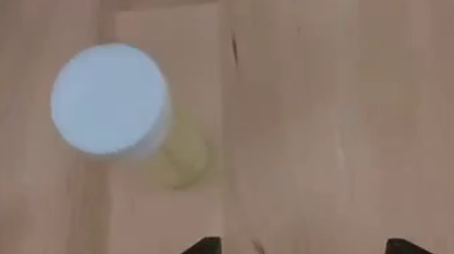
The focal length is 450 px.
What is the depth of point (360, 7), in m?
0.164
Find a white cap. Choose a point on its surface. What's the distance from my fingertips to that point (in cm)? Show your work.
Where the fingertips would meet: at (311, 253), depth ≈ 10.9 cm
White cap: at (111, 104), depth ≈ 10.1 cm
Forward = object depth − fingertip depth = 10.1 − 10.9 = -0.8 cm
Right of the fingertips ≈ -4.6 cm
Down from the fingertips ≈ -3.5 cm
Distance = √(forward² + right² + down²) = √((-0.8)² + (-4.6)² + (-3.5)²) = 5.8 cm
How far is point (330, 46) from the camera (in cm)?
16.3
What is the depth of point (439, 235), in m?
0.150
